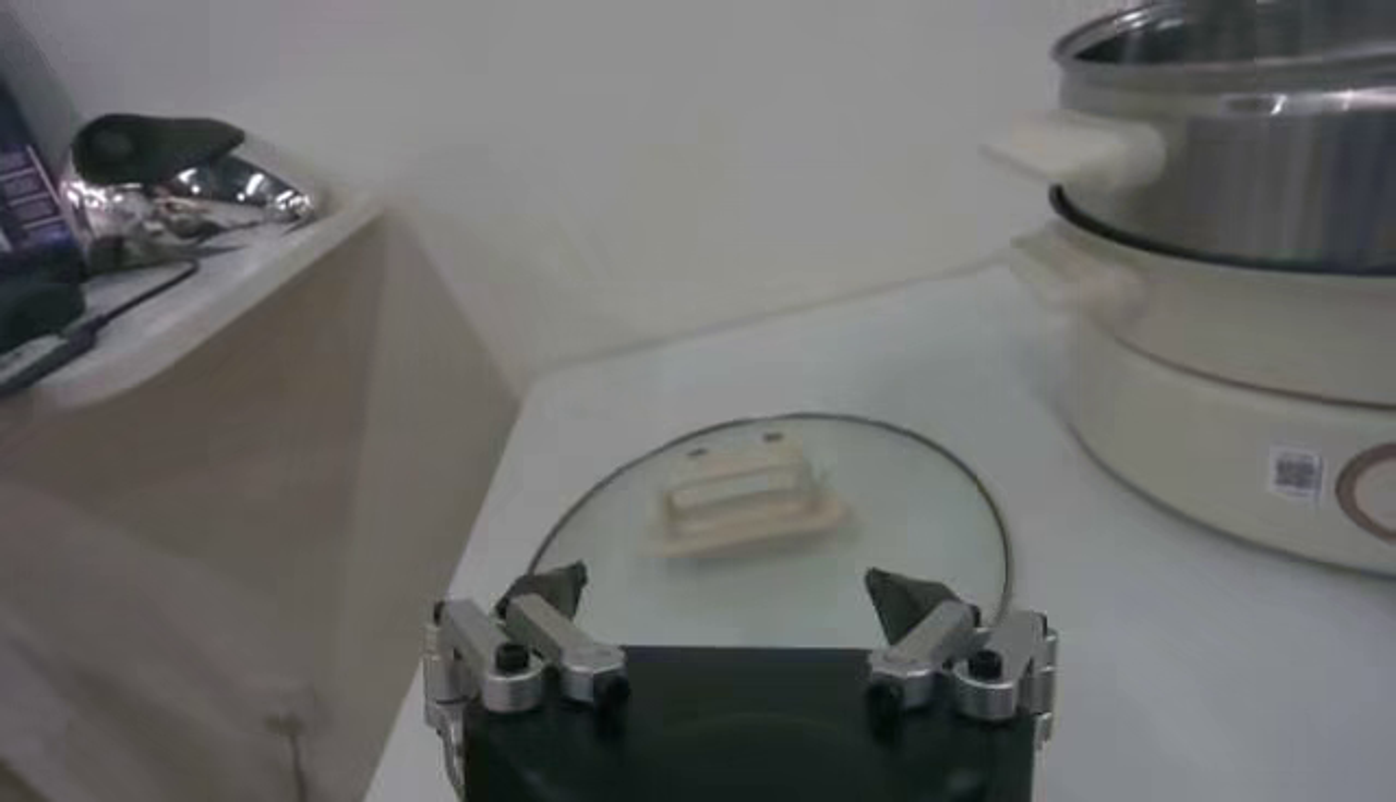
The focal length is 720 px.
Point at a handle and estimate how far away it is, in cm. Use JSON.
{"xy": [1098, 153], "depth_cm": 28.9}
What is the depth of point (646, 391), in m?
0.626
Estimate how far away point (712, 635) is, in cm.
37.7
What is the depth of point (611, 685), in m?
0.151
